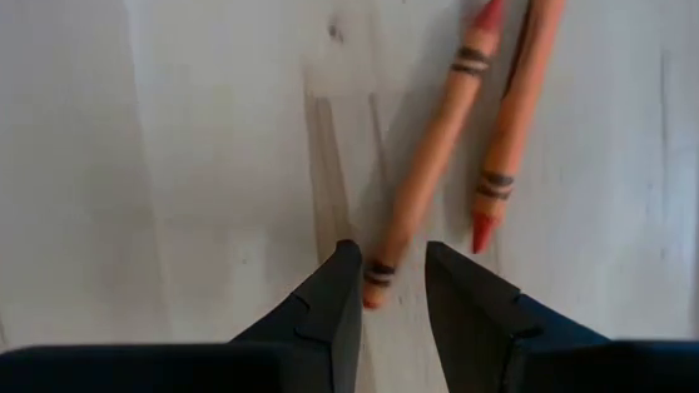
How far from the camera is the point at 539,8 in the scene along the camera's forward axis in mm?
99

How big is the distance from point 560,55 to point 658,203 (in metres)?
0.05

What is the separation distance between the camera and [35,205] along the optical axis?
107mm

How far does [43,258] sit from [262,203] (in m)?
0.06

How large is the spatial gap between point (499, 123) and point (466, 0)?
0.107ft

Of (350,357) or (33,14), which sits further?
(33,14)

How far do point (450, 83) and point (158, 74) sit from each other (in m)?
0.07

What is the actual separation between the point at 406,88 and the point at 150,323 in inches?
3.71

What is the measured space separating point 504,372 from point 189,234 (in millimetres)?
83

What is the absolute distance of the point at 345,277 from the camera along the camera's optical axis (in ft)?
0.27

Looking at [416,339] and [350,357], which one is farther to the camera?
[416,339]

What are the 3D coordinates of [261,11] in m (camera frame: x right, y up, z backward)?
(-0.022, 0.046, -0.100)

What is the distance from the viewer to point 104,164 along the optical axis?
106 millimetres

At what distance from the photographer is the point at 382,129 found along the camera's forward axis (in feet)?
0.35

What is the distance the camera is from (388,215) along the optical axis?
11.0cm

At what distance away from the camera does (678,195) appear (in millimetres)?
112

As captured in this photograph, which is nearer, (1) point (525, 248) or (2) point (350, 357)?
(2) point (350, 357)

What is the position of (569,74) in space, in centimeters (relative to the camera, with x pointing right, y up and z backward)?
(5.9, 3.3, -10.5)

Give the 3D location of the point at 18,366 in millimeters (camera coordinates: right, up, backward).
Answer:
(-28, -14, -35)

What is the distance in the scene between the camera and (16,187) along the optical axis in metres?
0.11

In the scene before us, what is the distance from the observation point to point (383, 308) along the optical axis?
0.376ft
